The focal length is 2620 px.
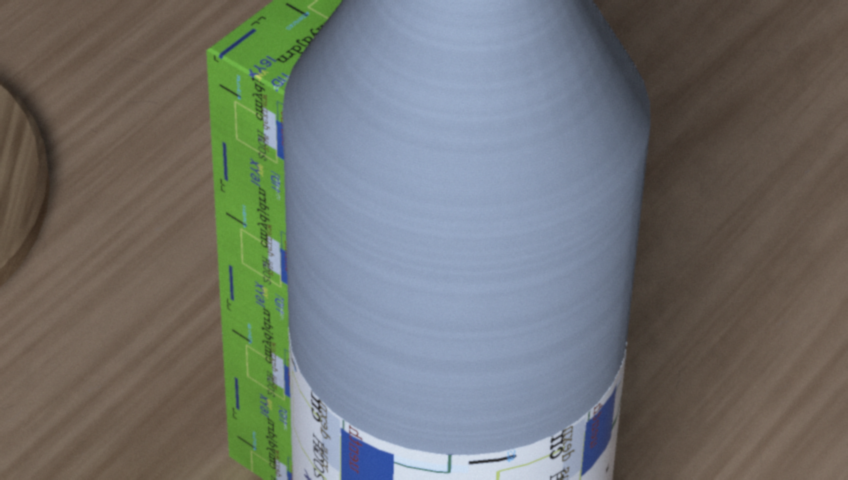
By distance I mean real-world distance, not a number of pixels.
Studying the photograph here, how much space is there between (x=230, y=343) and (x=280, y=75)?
0.121 m

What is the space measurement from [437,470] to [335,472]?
3.4 centimetres

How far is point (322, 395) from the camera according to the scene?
0.661 metres

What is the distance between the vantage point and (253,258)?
769 millimetres

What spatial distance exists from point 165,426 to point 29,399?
47 millimetres

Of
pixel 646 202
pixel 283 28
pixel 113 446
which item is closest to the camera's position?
pixel 283 28

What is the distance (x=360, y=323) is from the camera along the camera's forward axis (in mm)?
628

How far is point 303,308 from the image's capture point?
649mm

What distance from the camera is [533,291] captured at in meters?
0.613

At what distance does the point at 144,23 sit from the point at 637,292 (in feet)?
0.742

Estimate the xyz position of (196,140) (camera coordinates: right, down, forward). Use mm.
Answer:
(-83, -36, 953)

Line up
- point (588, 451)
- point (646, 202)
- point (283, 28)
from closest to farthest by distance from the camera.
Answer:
point (588, 451)
point (283, 28)
point (646, 202)

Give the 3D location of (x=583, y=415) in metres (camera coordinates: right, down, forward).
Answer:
(0.040, 0.044, 0.661)

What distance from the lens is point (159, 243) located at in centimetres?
91.6

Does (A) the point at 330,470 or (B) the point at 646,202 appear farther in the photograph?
(B) the point at 646,202

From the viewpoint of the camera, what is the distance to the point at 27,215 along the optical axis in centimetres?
90.6

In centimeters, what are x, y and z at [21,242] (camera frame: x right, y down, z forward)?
(-13.8, 0.1, 90.0)

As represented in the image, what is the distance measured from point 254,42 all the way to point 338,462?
126mm

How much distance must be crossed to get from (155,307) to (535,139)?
0.328m

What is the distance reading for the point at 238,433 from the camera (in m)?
0.836

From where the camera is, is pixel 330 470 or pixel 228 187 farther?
pixel 228 187

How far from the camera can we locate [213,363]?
34.56 inches
